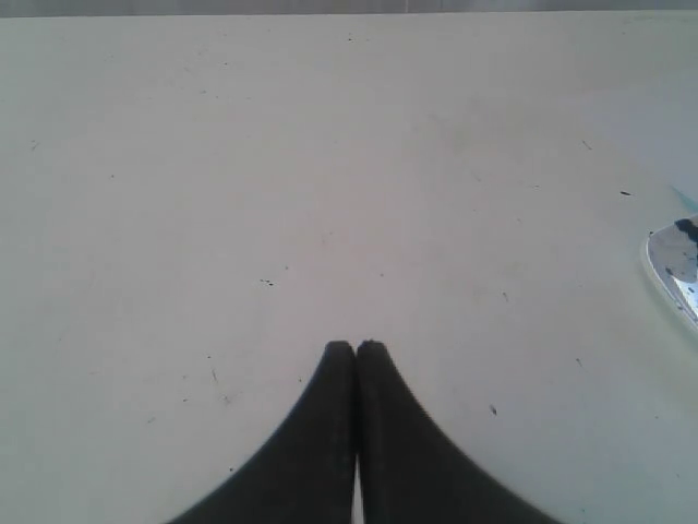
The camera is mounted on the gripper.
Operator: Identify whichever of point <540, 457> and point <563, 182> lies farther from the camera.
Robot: Point <563, 182> is further away.
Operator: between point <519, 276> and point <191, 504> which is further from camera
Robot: Point <519, 276> is further away.
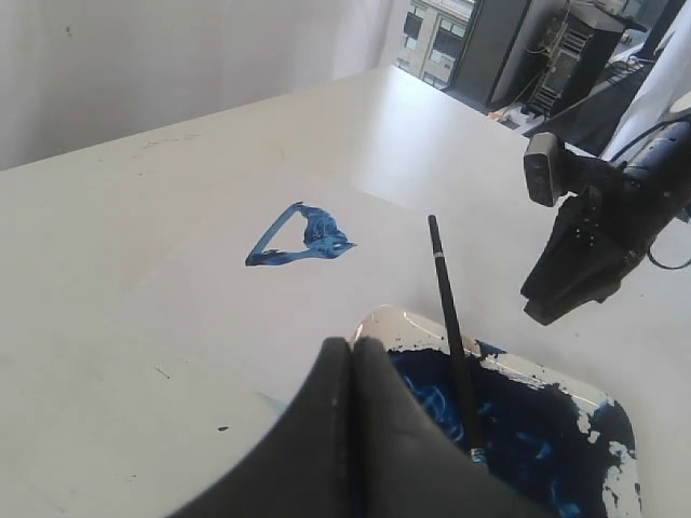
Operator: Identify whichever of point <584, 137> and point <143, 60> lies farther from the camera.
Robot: Point <584, 137> is further away.
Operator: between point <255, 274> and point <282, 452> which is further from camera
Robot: Point <255, 274> is further away.
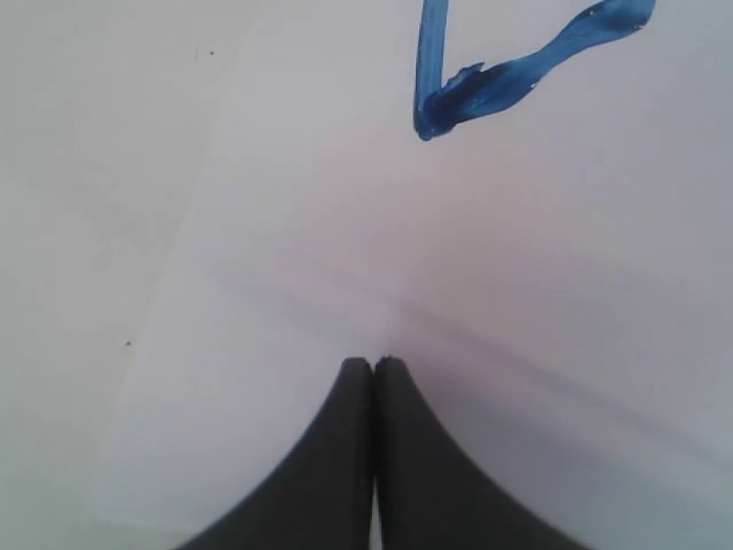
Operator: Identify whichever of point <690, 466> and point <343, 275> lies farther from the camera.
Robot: Point <343, 275> is further away.
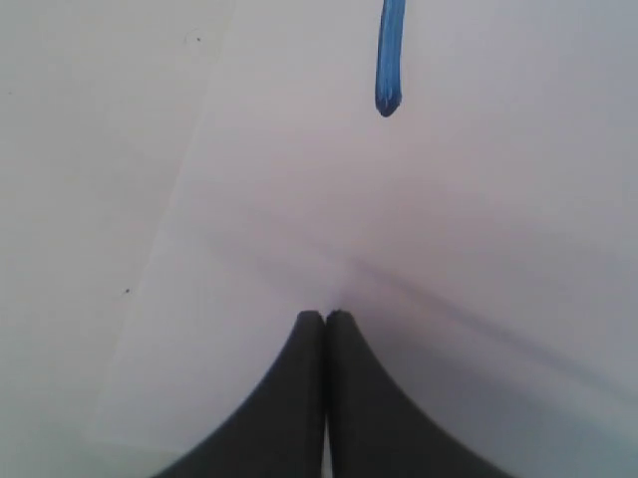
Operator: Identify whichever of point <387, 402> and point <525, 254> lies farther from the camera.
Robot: Point <525, 254> is further away.
